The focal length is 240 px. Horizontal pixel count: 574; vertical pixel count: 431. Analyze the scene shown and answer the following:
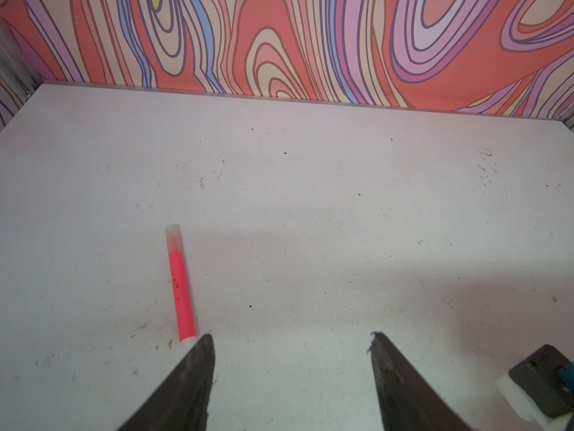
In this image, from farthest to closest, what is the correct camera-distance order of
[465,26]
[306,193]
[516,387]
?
1. [465,26]
2. [306,193]
3. [516,387]

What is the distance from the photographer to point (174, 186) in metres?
0.355

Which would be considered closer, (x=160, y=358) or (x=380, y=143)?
(x=160, y=358)

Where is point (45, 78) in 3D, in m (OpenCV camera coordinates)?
(-0.466, -0.247, 0.472)

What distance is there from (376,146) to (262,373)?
15.19 inches

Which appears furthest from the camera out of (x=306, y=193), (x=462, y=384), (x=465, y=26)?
(x=465, y=26)

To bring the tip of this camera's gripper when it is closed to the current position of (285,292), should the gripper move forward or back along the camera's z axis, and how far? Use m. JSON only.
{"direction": "forward", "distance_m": 0.195}

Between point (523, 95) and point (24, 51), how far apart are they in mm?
1022

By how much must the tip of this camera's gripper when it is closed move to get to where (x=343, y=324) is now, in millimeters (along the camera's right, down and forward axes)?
(64, 68, 182)

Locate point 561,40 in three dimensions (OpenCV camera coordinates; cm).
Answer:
(54.1, -32.3, 45.3)

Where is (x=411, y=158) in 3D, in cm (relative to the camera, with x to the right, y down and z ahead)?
(22.8, -9.7, 43.4)

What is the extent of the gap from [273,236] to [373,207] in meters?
0.162

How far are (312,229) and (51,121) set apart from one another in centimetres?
45.4

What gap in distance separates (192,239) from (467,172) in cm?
47.8

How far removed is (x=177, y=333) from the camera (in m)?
0.259

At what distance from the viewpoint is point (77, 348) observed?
0.245 metres

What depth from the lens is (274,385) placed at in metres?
0.243

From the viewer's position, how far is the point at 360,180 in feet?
1.298

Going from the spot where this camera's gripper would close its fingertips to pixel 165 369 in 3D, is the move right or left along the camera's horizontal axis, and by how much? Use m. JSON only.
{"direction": "left", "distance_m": 0.121}

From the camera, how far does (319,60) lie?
1.541 ft

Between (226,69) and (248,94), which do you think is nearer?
(226,69)

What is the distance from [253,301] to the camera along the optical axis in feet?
0.924

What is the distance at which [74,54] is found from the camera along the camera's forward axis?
44.4 cm

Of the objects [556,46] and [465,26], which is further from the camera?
[556,46]

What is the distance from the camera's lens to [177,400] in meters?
0.068

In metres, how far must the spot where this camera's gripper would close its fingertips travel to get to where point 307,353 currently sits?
0.187

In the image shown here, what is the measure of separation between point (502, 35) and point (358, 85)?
275 mm
